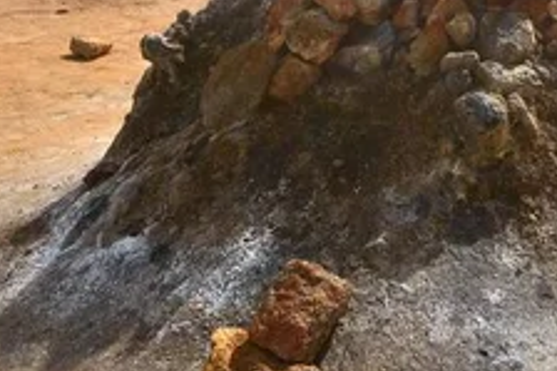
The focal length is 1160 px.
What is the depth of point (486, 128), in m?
3.89
